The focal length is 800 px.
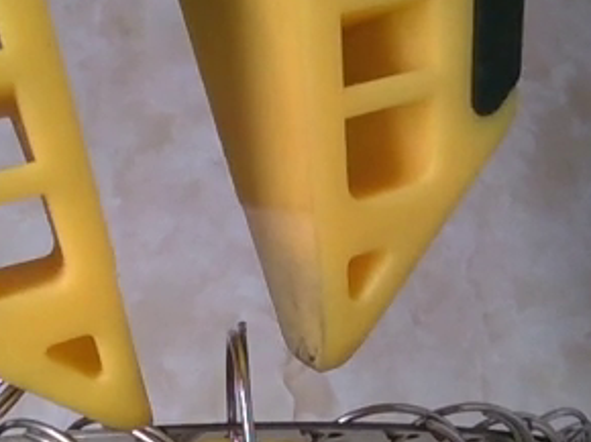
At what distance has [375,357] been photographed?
475 millimetres

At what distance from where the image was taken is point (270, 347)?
465 mm

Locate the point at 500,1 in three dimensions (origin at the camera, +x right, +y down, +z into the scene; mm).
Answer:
(22, -23, 85)

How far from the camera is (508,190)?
524 millimetres

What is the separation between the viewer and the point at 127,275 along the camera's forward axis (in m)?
0.464

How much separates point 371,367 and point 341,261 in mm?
393

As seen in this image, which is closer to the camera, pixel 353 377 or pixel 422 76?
pixel 422 76

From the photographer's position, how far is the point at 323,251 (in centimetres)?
8.8

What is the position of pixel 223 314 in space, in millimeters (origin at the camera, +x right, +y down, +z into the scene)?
(-42, 54, 467)

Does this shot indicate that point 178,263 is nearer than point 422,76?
No

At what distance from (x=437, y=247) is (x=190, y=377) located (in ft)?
0.559

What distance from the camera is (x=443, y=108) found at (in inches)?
3.44

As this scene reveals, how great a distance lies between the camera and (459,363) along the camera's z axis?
48.2cm

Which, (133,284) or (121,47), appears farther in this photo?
(121,47)

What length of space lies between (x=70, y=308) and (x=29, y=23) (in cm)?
2.8

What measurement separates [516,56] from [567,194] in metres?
0.466

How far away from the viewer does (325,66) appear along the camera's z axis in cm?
8.0

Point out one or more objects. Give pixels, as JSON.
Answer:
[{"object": "flat metal strip", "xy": [186, 440]}]
